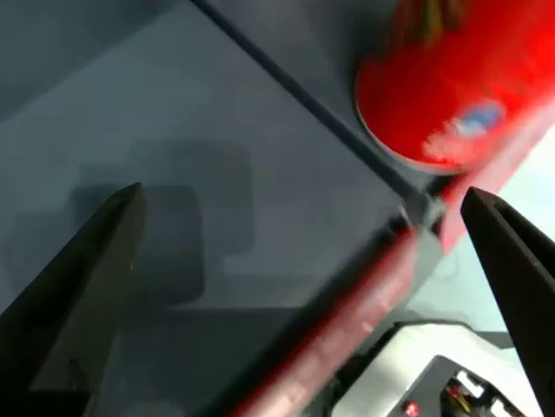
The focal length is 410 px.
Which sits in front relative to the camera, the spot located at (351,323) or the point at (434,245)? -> the spot located at (351,323)
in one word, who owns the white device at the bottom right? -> unknown
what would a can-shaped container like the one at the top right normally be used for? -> it's normally used to hold food or drink.
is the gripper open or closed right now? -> it's open
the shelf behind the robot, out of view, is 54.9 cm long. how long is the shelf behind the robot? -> the shelf behind the robot is 54.9 cm long.
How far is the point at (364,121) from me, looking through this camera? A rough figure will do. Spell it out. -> one hundred seventy-three millimetres
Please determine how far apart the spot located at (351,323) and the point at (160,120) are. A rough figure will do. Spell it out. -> one hundred fourteen millimetres
